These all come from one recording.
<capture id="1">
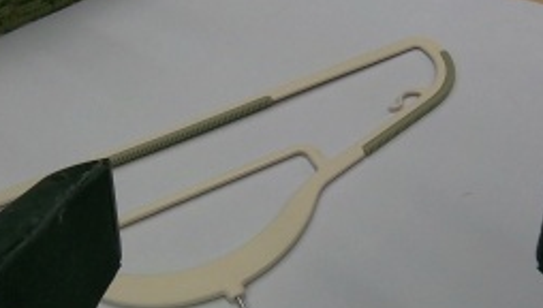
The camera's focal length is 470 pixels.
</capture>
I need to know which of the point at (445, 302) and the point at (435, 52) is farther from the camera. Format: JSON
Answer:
{"result": "point at (435, 52)"}
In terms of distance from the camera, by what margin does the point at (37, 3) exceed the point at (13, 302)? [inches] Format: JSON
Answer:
{"result_in": 14.2}
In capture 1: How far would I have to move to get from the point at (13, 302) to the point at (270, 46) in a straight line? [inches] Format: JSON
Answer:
{"result_in": 12.5}
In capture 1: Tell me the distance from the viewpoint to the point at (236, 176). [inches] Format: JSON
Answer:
{"result_in": 10.4}
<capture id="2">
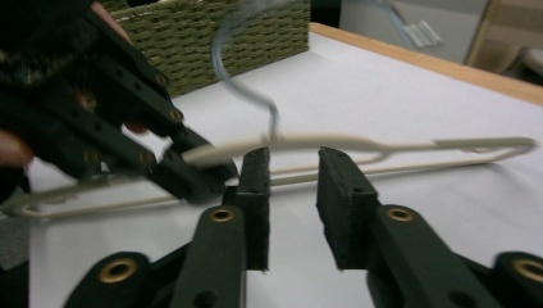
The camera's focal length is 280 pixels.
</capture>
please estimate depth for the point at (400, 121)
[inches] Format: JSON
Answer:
{"result_in": 12.1}
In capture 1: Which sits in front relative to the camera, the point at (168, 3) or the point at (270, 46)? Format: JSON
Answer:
{"result": "point at (270, 46)"}
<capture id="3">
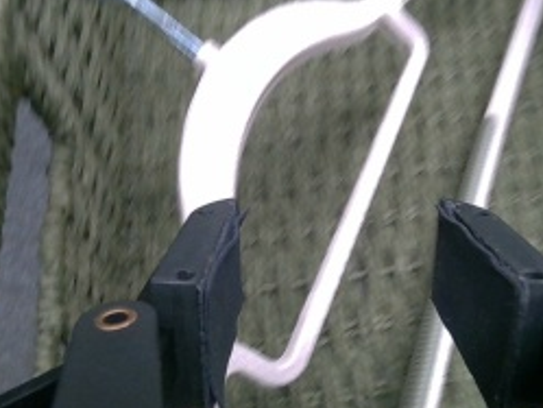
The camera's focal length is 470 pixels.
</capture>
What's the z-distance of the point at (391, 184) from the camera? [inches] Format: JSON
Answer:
{"result_in": 8.7}
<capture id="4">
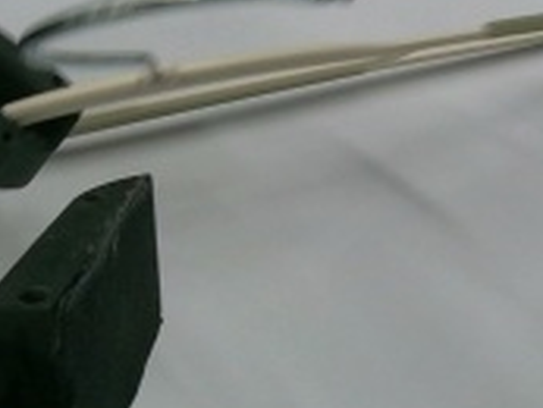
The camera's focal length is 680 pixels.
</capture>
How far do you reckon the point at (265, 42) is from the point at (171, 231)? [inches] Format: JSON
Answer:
{"result_in": 4.5}
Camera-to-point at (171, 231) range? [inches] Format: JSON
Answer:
{"result_in": 9.8}
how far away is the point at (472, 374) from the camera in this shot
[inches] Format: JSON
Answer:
{"result_in": 7.8}
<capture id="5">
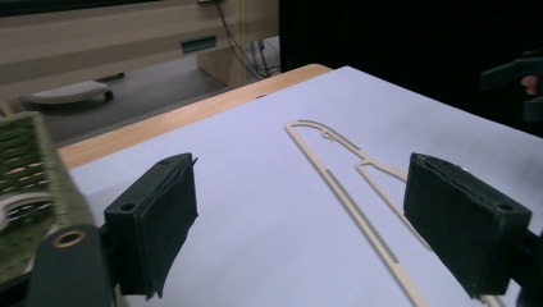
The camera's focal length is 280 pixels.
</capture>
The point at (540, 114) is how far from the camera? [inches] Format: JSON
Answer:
{"result_in": 11.0}
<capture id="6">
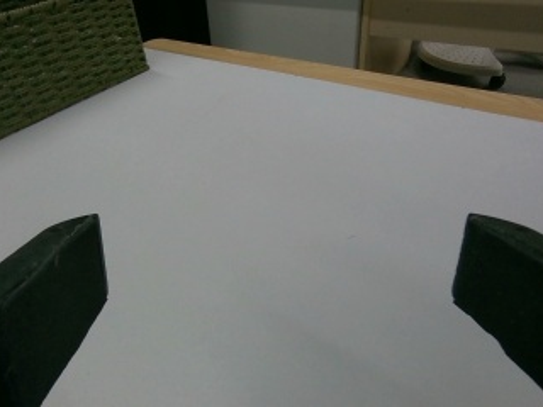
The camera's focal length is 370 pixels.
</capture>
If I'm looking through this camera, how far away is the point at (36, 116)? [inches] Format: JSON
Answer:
{"result_in": 16.6}
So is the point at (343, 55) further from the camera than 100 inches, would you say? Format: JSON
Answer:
{"result": false}
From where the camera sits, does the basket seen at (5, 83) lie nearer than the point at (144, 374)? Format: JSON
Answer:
{"result": false}
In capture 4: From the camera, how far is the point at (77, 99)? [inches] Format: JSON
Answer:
{"result_in": 7.8}
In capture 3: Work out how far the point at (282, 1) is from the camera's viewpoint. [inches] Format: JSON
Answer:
{"result_in": 10.6}
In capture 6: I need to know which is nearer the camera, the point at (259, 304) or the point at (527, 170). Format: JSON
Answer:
{"result": "point at (259, 304)"}
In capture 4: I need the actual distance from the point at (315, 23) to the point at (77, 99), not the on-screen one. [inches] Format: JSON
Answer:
{"result_in": 6.3}
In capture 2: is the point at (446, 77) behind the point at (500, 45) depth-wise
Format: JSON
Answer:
{"result": false}
